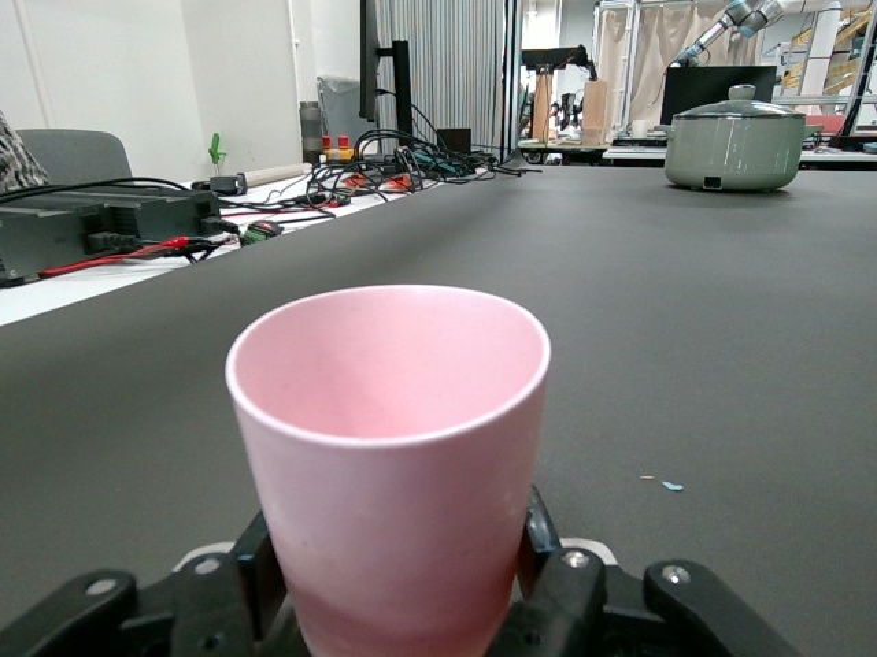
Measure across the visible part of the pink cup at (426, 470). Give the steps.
Actual size: about 5.5 cm
Edges: (252, 470), (532, 470)
Size in the image = 532 - 252 = 280 px
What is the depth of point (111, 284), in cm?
47.5
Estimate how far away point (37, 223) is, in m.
0.495
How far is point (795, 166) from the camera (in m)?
1.001
